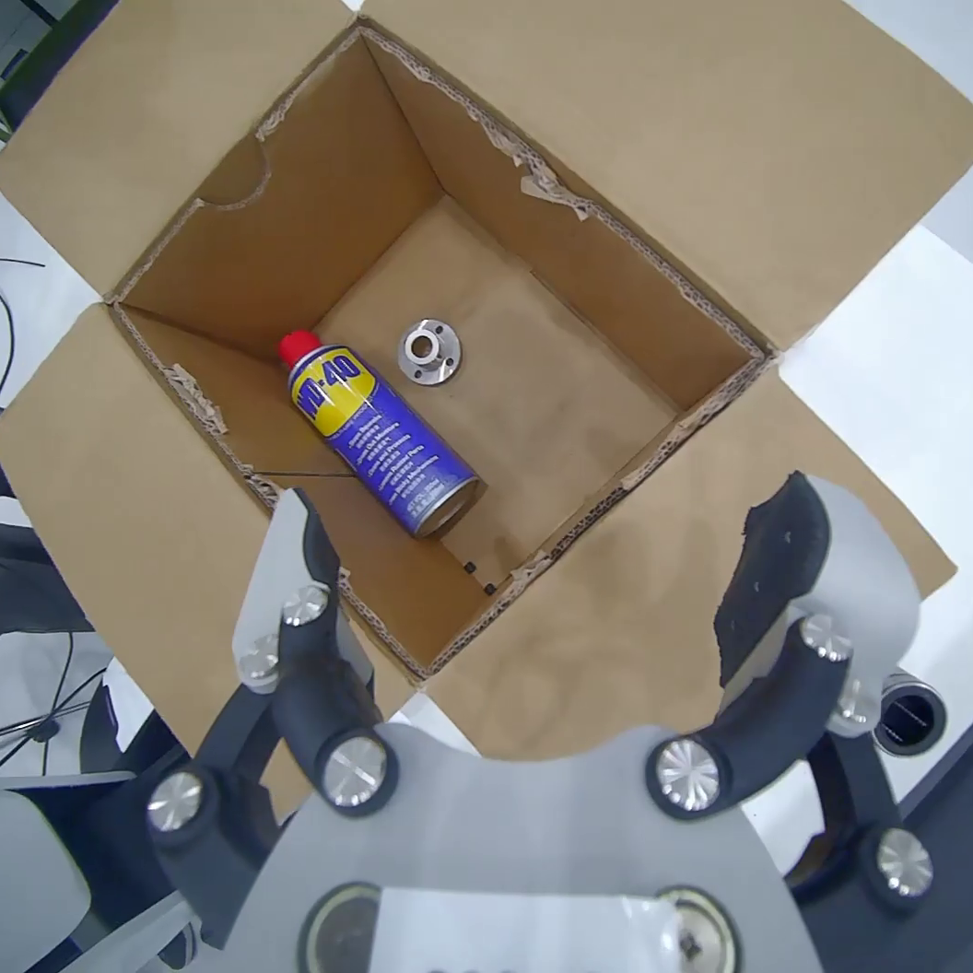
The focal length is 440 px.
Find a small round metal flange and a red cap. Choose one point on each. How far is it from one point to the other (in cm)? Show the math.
Small round metal flange: at (430, 354), depth ≈ 38.1 cm
Red cap: at (298, 346), depth ≈ 34.9 cm
Difference across the image ≈ 10.0 cm
Depth difference = 38.1 - 34.9 = 3.2 cm
Total distance = sqrt(difference across the image^2 + depth difference^2) = sqrt(10.0^2 + 3.2^2) = 10.5 cm
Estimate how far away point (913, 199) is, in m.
0.16
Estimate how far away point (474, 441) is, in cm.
37.7
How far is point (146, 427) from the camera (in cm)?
23.9
